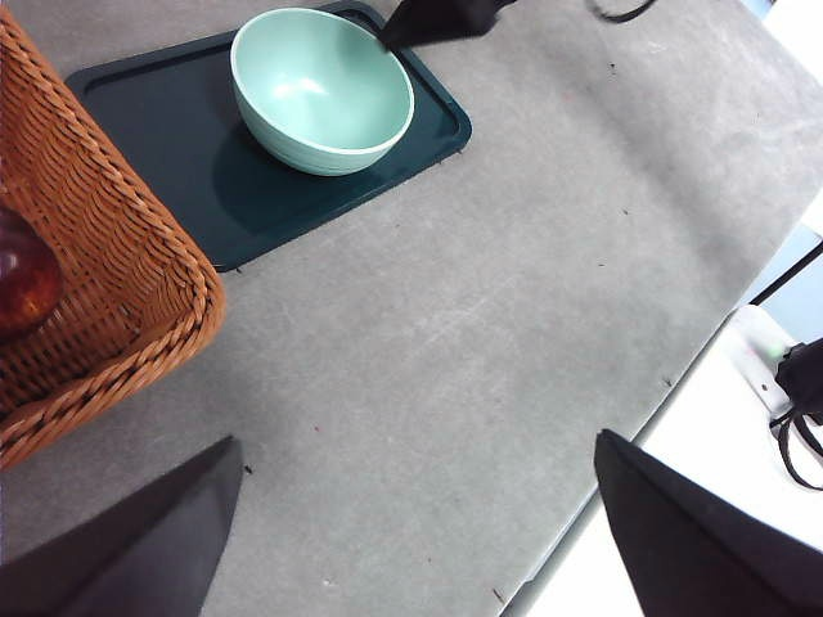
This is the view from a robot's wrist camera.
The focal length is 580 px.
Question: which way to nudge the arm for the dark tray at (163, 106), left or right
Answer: Left for the dark tray at (163, 106).

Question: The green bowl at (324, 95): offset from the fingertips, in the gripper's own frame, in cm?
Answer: Move the gripper 7.4 centimeters to the left, 6.7 centimeters up and 36.6 centimeters forward.

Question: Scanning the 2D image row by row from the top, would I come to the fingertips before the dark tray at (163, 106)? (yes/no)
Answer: No.

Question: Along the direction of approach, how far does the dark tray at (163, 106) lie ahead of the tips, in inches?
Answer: 12.3 inches.

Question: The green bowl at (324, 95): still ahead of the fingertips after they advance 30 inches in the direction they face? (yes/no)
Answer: no

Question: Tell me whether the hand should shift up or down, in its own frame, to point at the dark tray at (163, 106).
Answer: For pointing at the dark tray at (163, 106), the required vertical shift in the gripper's frame is up.

